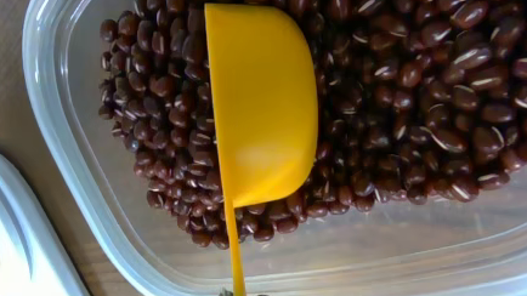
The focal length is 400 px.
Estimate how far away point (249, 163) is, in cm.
10.2
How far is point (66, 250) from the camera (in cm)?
33.4
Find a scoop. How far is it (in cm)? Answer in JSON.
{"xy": [261, 68], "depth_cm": 10.1}
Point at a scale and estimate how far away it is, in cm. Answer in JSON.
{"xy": [40, 288], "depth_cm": 33.8}
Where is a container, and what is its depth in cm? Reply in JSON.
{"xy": [413, 243], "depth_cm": 15.9}
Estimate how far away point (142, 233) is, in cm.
15.0
